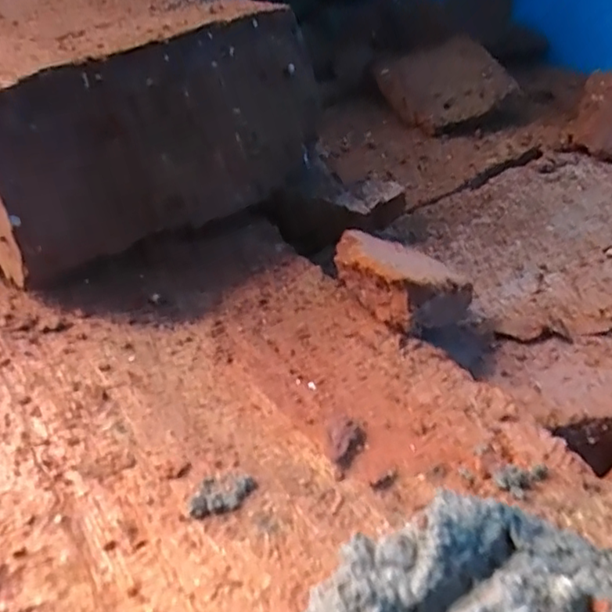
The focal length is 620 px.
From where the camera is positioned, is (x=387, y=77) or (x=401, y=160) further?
(x=387, y=77)

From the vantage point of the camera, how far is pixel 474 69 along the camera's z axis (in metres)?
0.28

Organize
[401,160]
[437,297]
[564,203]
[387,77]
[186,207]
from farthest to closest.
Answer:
1. [387,77]
2. [401,160]
3. [564,203]
4. [186,207]
5. [437,297]

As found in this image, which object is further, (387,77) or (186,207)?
(387,77)

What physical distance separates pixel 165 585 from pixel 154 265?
8.9 centimetres

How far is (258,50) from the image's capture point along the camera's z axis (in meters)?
0.18

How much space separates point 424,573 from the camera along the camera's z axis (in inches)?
3.41

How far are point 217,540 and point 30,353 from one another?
0.215ft

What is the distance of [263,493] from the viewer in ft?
0.37

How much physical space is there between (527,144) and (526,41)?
0.406 ft

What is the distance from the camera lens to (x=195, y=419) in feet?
0.41

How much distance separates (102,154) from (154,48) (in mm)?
29

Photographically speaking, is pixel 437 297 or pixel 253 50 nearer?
pixel 437 297

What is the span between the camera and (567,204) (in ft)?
0.74

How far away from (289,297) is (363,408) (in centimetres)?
4.2

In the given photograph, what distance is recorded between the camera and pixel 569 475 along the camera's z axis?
0.382 ft

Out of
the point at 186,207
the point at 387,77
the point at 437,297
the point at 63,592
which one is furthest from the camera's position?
the point at 387,77

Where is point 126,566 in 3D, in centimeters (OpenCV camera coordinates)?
(-2.9, 4.2, 10.0)

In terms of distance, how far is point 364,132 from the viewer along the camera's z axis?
28.6 cm

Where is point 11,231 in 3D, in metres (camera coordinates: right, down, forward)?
(-0.065, -0.016, 0.137)

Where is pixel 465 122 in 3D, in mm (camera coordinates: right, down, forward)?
(71, -82, 278)

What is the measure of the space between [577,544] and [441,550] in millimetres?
25

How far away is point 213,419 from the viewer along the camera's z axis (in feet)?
0.41
